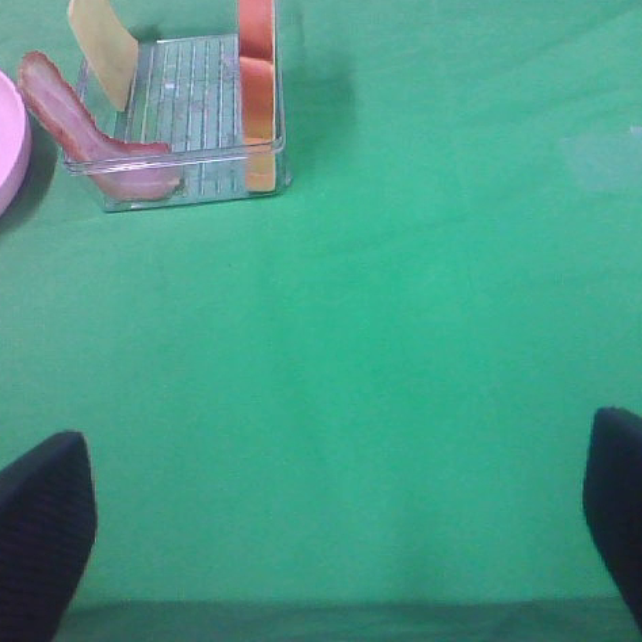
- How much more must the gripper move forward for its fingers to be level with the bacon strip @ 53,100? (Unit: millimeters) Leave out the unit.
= 305
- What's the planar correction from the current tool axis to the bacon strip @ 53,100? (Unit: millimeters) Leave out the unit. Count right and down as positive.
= (-149, -35)
